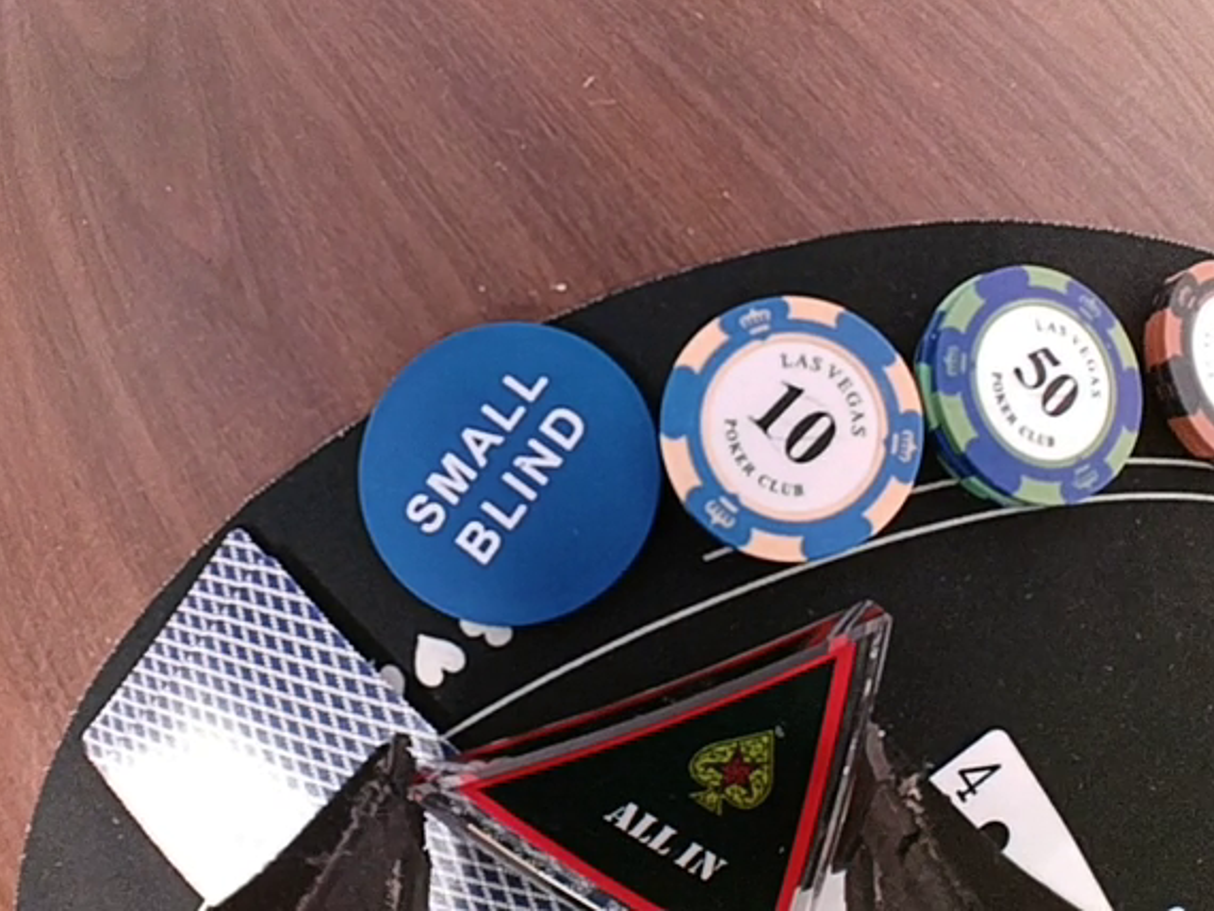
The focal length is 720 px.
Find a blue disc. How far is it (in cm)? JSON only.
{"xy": [507, 462], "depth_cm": 11.1}
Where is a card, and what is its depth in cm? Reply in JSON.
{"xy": [989, 782], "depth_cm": 9.7}
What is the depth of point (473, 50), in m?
0.14
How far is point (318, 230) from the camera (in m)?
0.13
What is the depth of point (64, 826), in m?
0.10
